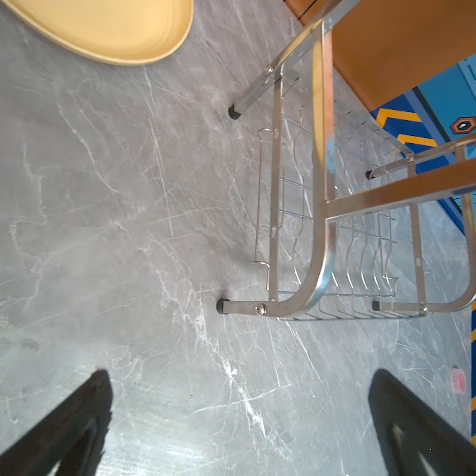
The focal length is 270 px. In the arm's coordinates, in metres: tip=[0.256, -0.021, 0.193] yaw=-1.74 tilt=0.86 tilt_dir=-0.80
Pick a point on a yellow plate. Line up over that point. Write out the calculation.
Yellow plate: at (118, 32)
Going straight down, the gripper lands at: (125, 328)
Offset right in the image: about -0.027 m
Offset up in the image: about 0.273 m
Image right, in the arm's axes = (cos(yaw), sin(yaw)) = (cos(-1.74), sin(-1.74)) = (-0.168, -0.986)
Image up, in the arm's axes = (-sin(yaw), cos(yaw)) = (0.986, -0.168)
Move = offset right * image right + offset up * image up = -0.027 * (-0.168, -0.986) + 0.273 * (0.986, -0.168) = (0.274, -0.019) m
Goal = tip + move = (0.256, -0.021) + (0.274, -0.019) = (0.530, -0.040) m
Distance to move = sqrt(0.274^2 + (-0.019)^2) = 0.275 m
Lined up already (within 0.02 m)? 0.275 >= 0.02, so no
